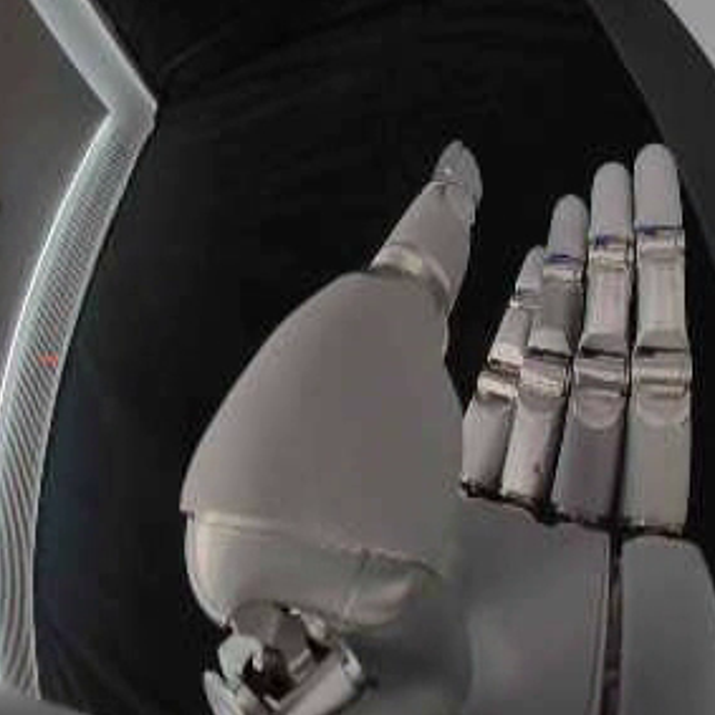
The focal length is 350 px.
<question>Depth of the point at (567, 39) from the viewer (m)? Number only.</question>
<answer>0.654</answer>
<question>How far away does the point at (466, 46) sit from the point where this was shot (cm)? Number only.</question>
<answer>77.3</answer>
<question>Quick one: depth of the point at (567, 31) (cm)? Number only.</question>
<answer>66.2</answer>
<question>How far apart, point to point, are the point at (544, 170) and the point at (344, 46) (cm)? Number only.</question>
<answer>78.7</answer>
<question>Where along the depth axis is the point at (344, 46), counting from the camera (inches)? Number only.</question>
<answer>37.8</answer>
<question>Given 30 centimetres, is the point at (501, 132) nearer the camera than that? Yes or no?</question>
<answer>no</answer>
